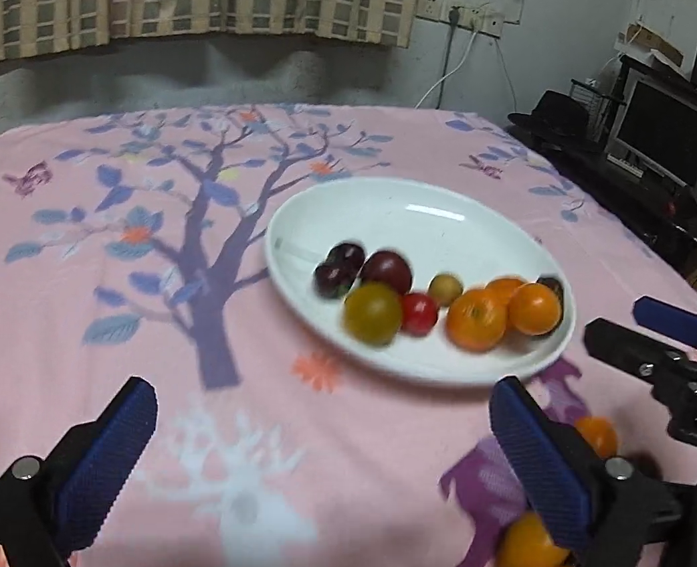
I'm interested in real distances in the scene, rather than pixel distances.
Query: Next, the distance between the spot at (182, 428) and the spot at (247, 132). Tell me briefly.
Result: Around 436 mm.
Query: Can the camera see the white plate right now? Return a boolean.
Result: True
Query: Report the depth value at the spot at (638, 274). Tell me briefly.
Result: 410 mm or so.
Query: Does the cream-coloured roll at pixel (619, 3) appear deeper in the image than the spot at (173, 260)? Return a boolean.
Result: I don't see a cream-coloured roll.
